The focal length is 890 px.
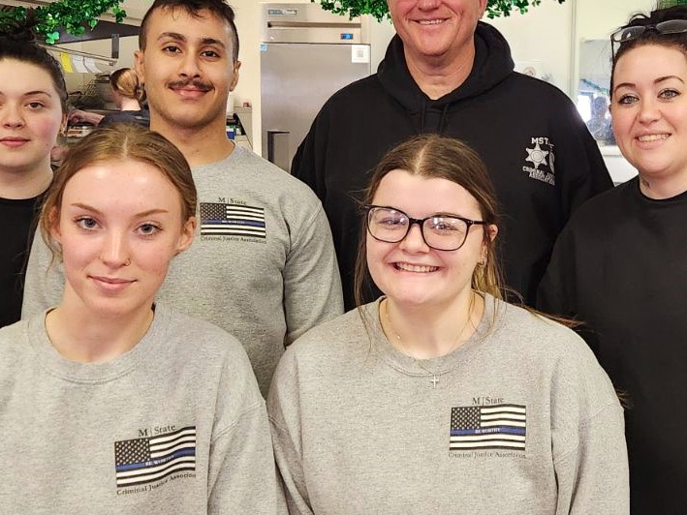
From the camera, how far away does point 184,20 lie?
1932 millimetres

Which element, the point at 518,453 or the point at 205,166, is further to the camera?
the point at 205,166

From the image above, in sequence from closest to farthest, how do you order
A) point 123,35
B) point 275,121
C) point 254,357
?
point 254,357, point 123,35, point 275,121

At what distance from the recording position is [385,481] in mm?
1467

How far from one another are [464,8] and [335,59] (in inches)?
173

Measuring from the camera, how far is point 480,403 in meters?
1.48

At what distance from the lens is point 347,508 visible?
1480 millimetres

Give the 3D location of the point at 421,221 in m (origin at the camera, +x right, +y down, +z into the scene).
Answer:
(0.13, -0.06, 1.47)

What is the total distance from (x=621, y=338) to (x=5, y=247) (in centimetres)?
130

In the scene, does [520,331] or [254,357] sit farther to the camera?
[254,357]

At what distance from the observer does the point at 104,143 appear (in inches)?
58.9

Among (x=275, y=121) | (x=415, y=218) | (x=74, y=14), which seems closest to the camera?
(x=415, y=218)

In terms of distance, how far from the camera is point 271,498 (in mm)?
1511

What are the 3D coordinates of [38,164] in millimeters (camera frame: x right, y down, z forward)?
(-670, -206, 2026)

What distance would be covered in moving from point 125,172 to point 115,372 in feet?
1.06

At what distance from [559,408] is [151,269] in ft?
2.30

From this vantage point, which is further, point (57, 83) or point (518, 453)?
point (57, 83)

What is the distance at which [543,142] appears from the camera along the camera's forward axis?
2.07 metres

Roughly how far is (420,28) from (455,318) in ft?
2.66

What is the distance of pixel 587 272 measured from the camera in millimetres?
1670

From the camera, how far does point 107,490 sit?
145cm

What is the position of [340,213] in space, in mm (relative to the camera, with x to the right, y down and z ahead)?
(-6, -106, 2141)

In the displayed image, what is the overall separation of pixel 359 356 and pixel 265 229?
466 millimetres
